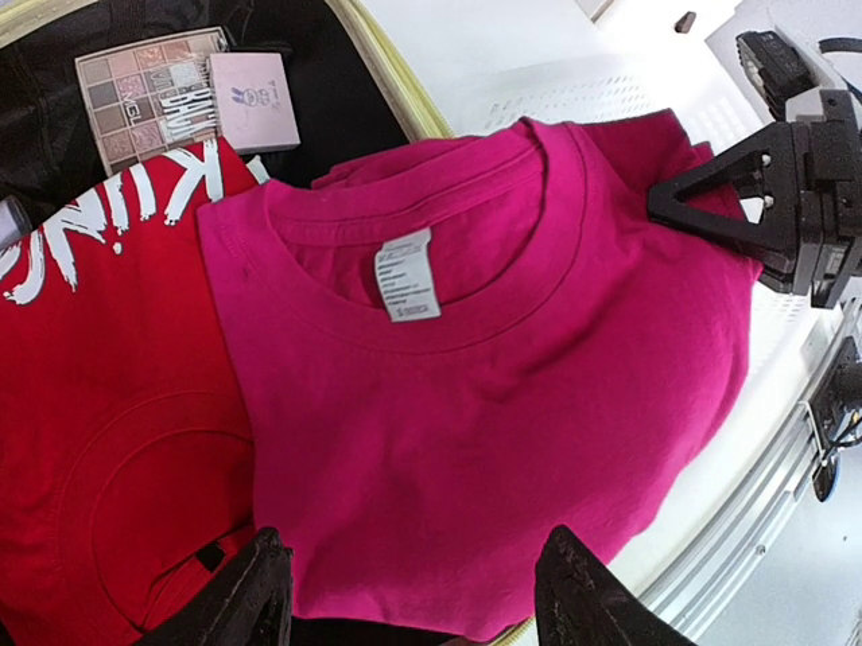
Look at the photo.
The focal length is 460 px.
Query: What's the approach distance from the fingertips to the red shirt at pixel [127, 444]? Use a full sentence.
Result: In the gripper's forward direction, the gap from the tips to the red shirt at pixel [127, 444] measures 8.0 centimetres.
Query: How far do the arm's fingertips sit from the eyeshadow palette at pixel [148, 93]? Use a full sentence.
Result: Measured at the fingertips, my distance to the eyeshadow palette at pixel [148, 93] is 28.9 centimetres.
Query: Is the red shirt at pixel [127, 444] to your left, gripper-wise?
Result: yes
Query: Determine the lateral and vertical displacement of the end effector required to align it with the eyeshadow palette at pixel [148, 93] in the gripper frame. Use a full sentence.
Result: To center the eyeshadow palette at pixel [148, 93] on the tool axis, the gripper moves 16.8 centimetres left and 11.4 centimetres up.
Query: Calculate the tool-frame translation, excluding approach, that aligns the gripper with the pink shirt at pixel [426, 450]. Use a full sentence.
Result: Aligning the claw with the pink shirt at pixel [426, 450] in the gripper frame takes 0.4 centimetres right and 4.3 centimetres down.
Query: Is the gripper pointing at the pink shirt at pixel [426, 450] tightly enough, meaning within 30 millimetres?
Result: no
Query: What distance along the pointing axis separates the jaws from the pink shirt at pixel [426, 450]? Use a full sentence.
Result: The forward offset of the pink shirt at pixel [426, 450] from the gripper's fingertips along the approach axis is 8.3 centimetres.
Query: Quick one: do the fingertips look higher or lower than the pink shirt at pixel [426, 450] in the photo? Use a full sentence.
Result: The fingertips are lower in the photo.
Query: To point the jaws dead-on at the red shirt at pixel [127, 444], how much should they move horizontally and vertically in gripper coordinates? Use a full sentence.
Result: The alignment correction needed for the red shirt at pixel [127, 444] in the end effector's frame is 14.0 centimetres left and 4.9 centimetres down.
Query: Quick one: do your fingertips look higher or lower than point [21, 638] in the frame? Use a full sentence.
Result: The fingertips are higher in the frame.
